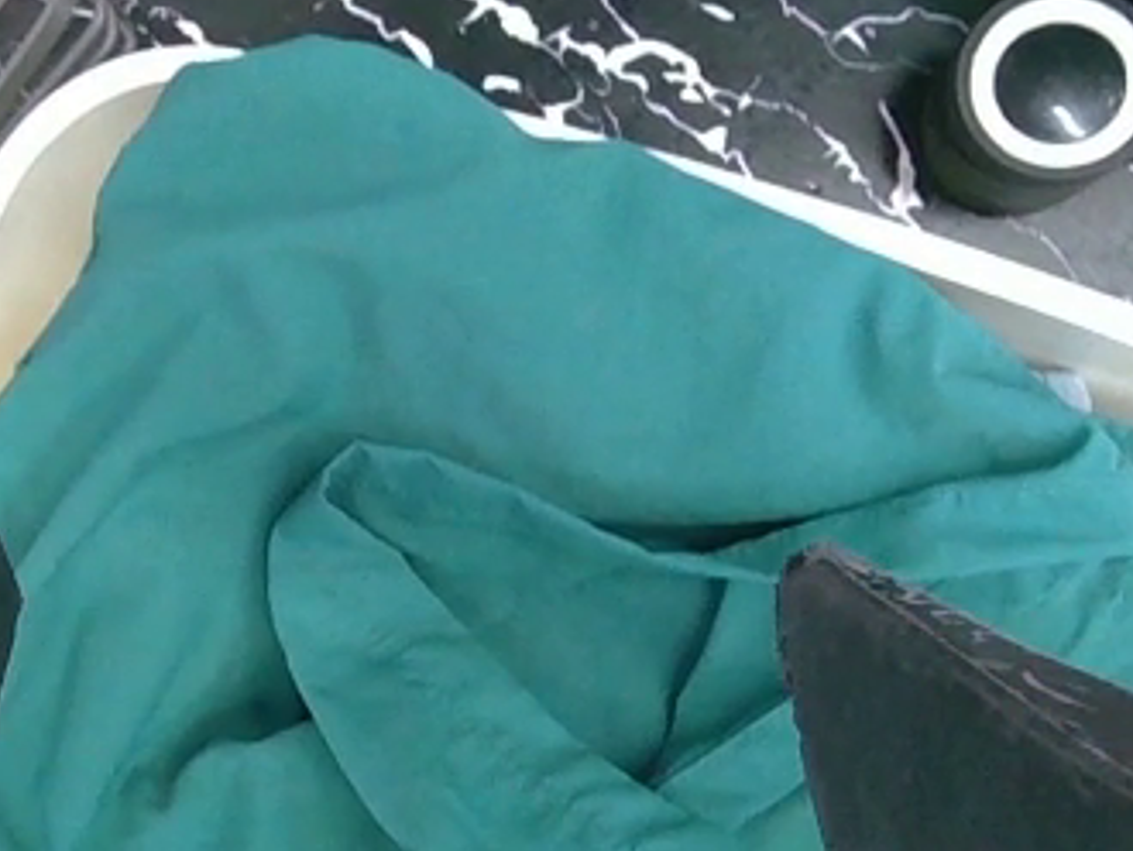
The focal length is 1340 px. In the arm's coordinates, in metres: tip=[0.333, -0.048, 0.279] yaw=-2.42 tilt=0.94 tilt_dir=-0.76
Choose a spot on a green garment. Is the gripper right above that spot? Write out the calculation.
Green garment: pixel (417, 451)
Where the gripper would land: (473, 537)
Error right in the picture: about -0.012 m
Error up in the picture: about 0.018 m
Picture right, in the arm's axes = (cos(yaw), sin(yaw)) = (cos(-2.42), sin(-2.42)) = (-0.751, -0.661)
Picture up, in the arm's axes = (-sin(yaw), cos(yaw)) = (0.661, -0.751)
Move = error right * picture right + error up * picture up = -0.012 * (-0.751, -0.661) + 0.018 * (0.661, -0.751) = (0.021, -0.006) m
Goal = tip + move = (0.333, -0.048) + (0.021, -0.006) = (0.354, -0.054) m
Length of the move = sqrt(0.021^2 + (-0.006)^2) = 0.022 m
Lined up (within 0.02 m)? 0.022 >= 0.02, so no
